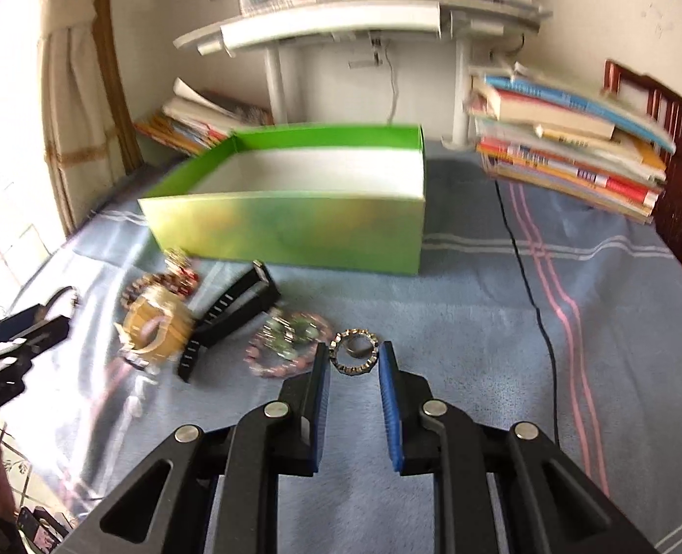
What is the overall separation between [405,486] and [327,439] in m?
0.05

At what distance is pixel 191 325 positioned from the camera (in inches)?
8.06

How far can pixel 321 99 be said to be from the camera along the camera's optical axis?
1.803ft

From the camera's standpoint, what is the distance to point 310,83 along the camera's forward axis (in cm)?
52.8

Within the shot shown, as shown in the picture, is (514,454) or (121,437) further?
(121,437)

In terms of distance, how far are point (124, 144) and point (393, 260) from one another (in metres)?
0.59

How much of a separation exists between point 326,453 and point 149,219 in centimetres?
27.6

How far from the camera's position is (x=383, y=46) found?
429 millimetres

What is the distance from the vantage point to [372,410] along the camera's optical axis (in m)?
0.17

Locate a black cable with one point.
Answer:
(524, 278)

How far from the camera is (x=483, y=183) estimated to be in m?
0.35

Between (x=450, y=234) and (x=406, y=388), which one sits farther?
(x=450, y=234)

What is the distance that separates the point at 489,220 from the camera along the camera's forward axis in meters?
0.30

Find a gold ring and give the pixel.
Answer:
(355, 352)

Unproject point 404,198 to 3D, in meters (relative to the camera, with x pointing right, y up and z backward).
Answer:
(0.044, 0.054, -0.200)

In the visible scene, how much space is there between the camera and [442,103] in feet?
1.63

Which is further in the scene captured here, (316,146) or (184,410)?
(316,146)

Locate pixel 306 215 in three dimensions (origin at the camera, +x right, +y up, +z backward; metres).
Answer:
(-0.026, 0.047, -0.226)

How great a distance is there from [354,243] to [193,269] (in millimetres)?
167
